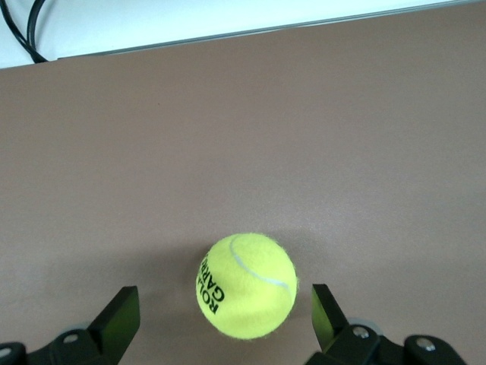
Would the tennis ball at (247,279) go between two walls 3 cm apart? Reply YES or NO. NO.
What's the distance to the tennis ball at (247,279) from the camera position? The camera is 179 mm from the tennis ball at (247,279).
